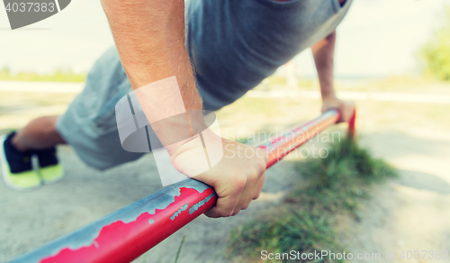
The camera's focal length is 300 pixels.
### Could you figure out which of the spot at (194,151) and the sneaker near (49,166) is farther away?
the sneaker near (49,166)

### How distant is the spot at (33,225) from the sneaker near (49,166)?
11.3 inches

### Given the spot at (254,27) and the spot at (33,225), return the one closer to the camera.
the spot at (254,27)

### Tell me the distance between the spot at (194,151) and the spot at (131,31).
7.5 inches

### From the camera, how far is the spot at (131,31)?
16.1 inches

